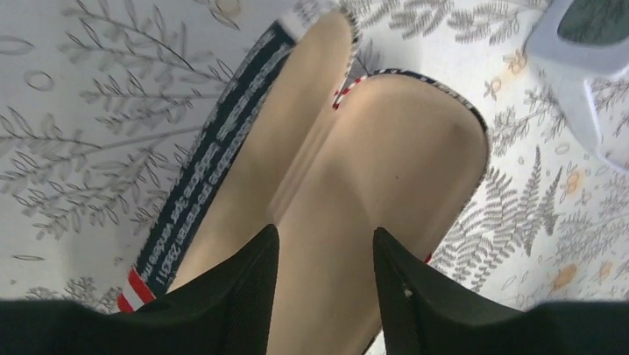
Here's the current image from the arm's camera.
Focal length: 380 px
In three-dimensional space, how far apart are the surface at (433, 166) and the surface at (546, 57), in mm? Answer: 76 mm.
Determine the distance from the surface at (11, 232) to the surface at (116, 189). Report lengths in mm. Answer: 36 mm.
how far away is the surface at (116, 189) from the camera in this shot
Report lengths in mm. Answer: 138 mm.
Compute the depth of the surface at (40, 147) in camera coordinates. Report lengths in mm. Answer: 125 mm.
Using depth, how far is the surface at (551, 90) from the surface at (40, 147), in mm? Answer: 218 mm.
How far away from the viewer does the surface at (551, 90) sit, in mm? Answer: 183 mm.
Roughly how much farther back than the surface at (184, 320) is the surface at (11, 232), in mm? Answer: 75 mm.
